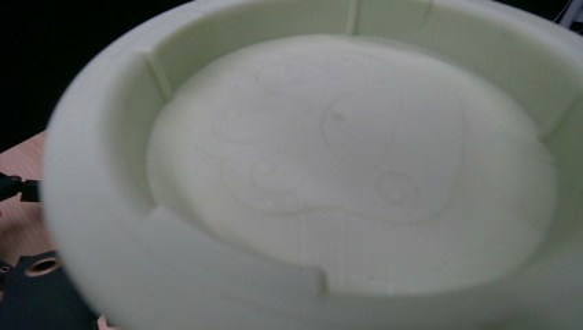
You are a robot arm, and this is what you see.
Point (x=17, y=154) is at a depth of 388 mm.
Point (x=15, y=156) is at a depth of 386 mm.
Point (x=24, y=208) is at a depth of 316 mm.
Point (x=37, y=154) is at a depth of 385 mm.
